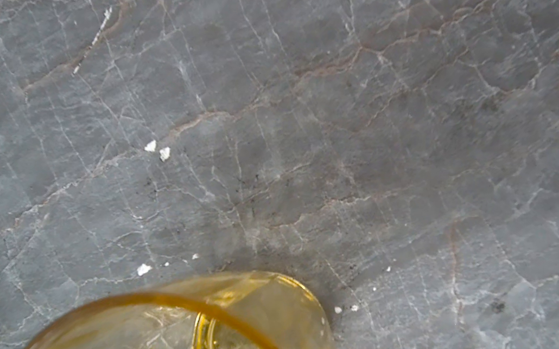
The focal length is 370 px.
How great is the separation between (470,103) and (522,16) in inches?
1.52

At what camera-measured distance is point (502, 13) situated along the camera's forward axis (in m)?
0.149

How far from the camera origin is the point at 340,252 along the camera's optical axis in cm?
15.8

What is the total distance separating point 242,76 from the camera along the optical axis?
174mm

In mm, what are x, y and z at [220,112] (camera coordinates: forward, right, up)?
(176, -25, 25)

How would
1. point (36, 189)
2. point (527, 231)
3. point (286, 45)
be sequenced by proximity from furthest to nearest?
1. point (36, 189)
2. point (286, 45)
3. point (527, 231)

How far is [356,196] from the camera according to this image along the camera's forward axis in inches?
6.22

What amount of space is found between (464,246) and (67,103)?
193mm

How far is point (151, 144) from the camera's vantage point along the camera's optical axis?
0.183 metres

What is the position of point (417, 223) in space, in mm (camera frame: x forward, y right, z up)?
(151, 60, -20)

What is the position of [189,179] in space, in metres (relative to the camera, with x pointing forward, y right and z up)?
(0.177, -0.040, -0.003)

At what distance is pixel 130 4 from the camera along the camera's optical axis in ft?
0.620

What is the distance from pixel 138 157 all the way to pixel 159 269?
1.95 inches

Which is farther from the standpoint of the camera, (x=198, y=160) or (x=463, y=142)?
(x=198, y=160)

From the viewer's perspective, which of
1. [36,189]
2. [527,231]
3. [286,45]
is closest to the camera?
[527,231]

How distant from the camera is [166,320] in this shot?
175 millimetres

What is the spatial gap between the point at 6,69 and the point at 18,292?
100 mm

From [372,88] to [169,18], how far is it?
0.097 metres

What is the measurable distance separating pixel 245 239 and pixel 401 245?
7.1cm

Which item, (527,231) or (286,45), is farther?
(286,45)

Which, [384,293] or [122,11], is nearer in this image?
[384,293]

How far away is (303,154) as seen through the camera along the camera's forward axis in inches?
6.50

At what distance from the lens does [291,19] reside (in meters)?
0.170
